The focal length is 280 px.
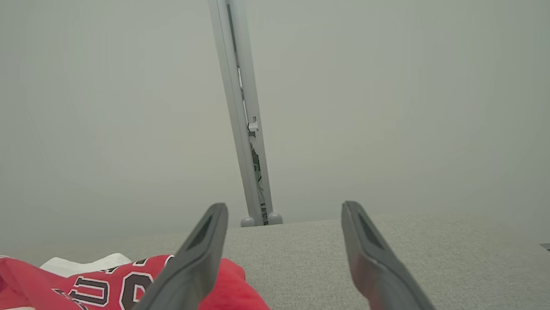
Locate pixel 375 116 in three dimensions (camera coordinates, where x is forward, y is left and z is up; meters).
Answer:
(0.673, -0.235, 0.090)

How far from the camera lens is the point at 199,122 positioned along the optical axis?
2.259ft

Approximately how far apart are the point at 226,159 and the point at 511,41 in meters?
0.686

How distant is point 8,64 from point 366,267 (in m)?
0.902

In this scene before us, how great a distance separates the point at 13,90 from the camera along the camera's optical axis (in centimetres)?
68.2

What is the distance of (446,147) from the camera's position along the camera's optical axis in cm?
67.9

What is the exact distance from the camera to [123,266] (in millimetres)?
274

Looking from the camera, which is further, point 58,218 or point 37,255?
point 58,218

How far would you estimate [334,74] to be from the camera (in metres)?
0.655

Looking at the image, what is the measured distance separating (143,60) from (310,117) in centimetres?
39.4

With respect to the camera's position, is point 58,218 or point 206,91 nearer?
point 206,91

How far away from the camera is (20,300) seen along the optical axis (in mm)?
277

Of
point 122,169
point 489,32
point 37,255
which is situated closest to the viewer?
point 37,255

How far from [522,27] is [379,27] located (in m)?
0.303

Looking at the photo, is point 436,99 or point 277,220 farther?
point 277,220

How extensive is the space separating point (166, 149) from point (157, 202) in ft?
0.494

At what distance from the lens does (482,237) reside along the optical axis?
358mm

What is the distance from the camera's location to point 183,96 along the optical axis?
67.4 centimetres

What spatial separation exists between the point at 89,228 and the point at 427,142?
0.920 metres

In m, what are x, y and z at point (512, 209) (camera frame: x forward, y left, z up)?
(0.707, -0.623, -0.140)

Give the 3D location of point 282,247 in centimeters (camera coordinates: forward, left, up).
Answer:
(38.1, -1.0, -12.8)

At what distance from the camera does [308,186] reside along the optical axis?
0.731 meters

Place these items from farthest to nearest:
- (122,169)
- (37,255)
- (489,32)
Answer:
1. (122,169)
2. (489,32)
3. (37,255)
